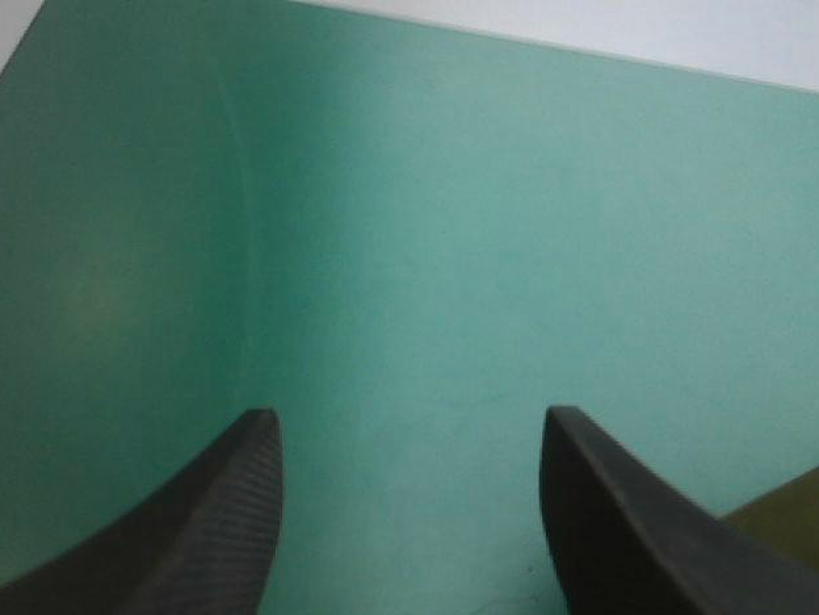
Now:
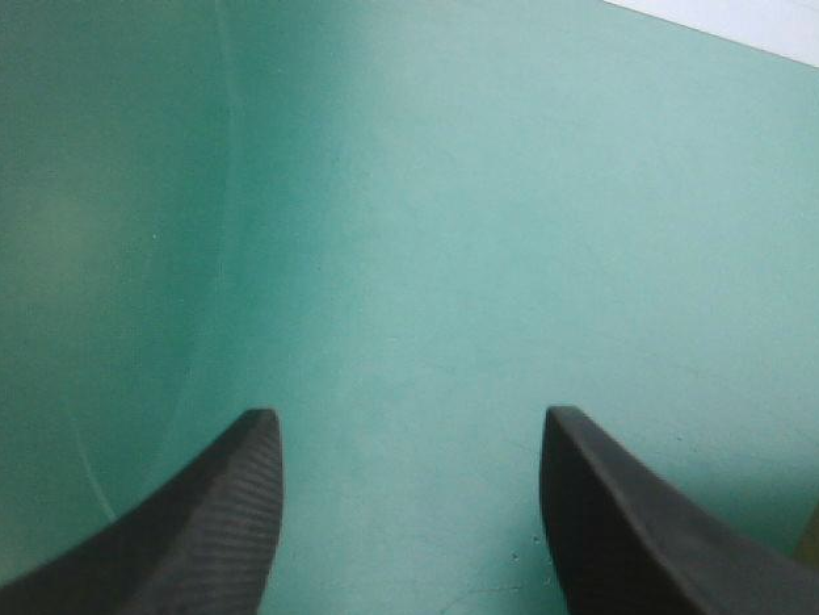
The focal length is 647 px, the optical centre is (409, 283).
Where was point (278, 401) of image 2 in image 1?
[308, 439]
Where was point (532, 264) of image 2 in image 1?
[534, 299]
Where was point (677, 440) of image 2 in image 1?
[679, 455]
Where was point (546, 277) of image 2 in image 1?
[548, 310]
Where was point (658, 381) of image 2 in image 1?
[658, 401]
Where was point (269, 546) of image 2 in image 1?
on the gripper
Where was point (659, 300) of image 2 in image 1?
[656, 324]
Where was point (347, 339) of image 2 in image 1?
[367, 379]
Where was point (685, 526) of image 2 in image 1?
on the gripper
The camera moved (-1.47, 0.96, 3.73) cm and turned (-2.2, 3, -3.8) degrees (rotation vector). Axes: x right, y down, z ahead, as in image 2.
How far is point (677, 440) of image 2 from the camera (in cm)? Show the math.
In image 1: (679, 455)
Lens distortion: small
With the camera's turn undone = (679, 455) rotated by (2.2, -3, 3.8) degrees = (627, 441)
Shift in x = 627 − 677 = -50 px
Pixels from centre = 627 − 409 = 218 px
Depth = (focal length × move right − pixels from centre × move ahead) ÷ shift = (647 × (-1.47) − 218 × 3.73) ÷ (-50) = (-951.09 − 813.14) ÷ (-50) = -1764.23 ÷ (-50) = 35.3 cm
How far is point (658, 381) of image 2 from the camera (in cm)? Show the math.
In image 1: (658, 401)
Lens distortion: small
With the camera's turn undone = (658, 401) rotated by (2.2, -3, 3.8) degrees = (611, 388)
Shift in x = 611 − 658 = -47 px
Pixels from centre = 611 − 409 = 202 px
Depth = (focal length × move right − pixels from centre × move ahead) ÷ shift = (647 × (-1.47) − 202 × 3.73) ÷ (-47) = (-951.09 − 753.46) ÷ (-47) = -1704.55 ÷ (-47) = 36.3 cm
